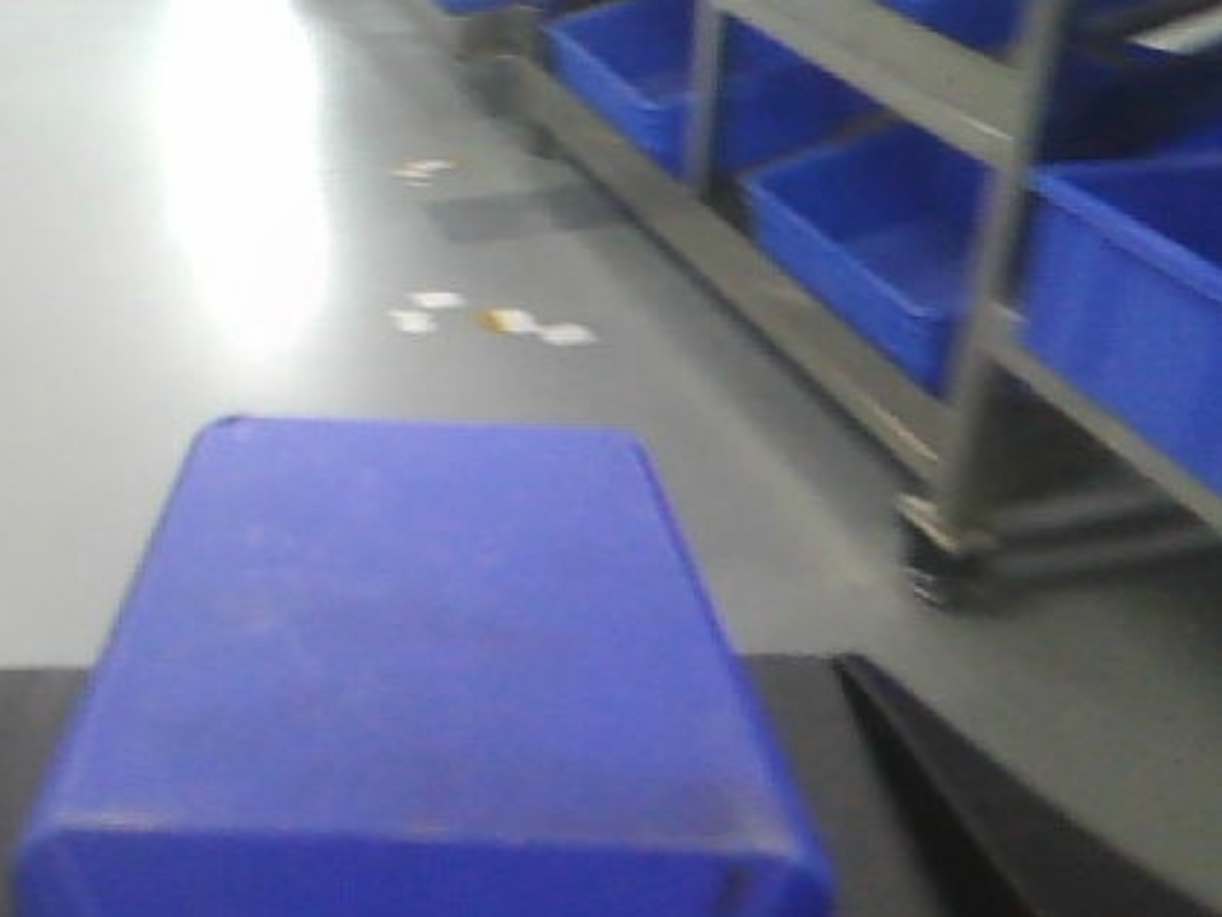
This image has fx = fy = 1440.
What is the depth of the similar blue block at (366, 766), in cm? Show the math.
Real size ≈ 4.2 cm
Endpoints: (53, 766), (782, 766)
Apparent size = 782 − 53 = 729 px
Distance from the camera = focal length × real size ÷ apparent size = 1440 × 4.2 ÷ 729 = 8.3 cm
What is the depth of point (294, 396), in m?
2.076
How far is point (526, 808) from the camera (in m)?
0.080
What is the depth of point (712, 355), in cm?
204.6
